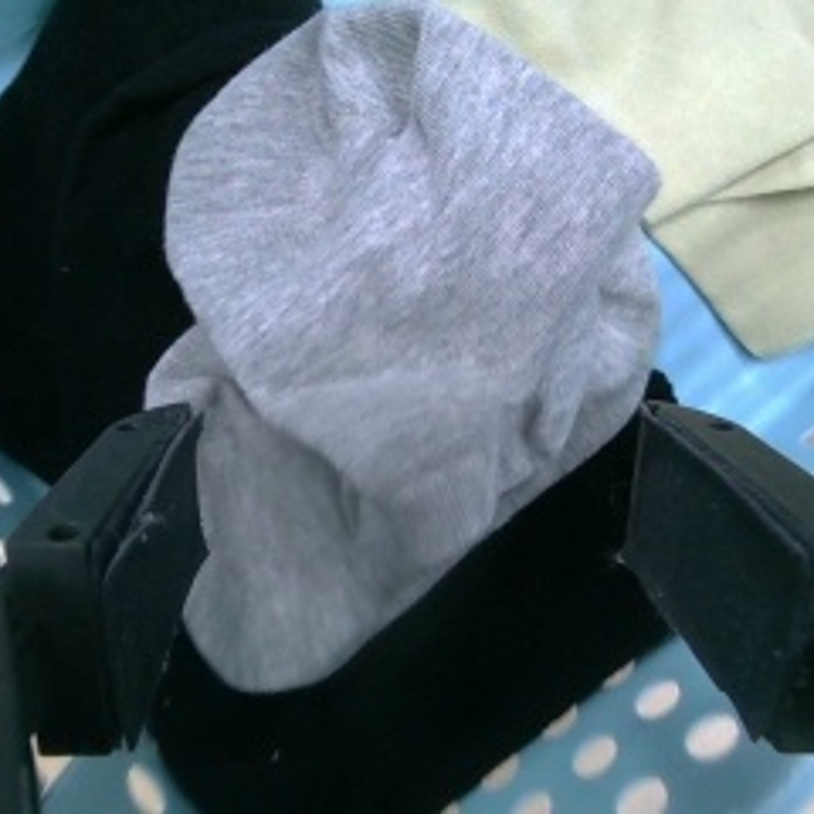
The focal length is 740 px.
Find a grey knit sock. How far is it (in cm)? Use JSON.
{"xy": [408, 364], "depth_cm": 14.2}
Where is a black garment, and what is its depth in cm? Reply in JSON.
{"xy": [384, 737], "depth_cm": 14.7}
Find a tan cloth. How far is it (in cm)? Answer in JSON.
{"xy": [808, 262], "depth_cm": 18.3}
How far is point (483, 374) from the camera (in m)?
0.141
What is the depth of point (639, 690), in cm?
13.4
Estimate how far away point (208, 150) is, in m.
0.148
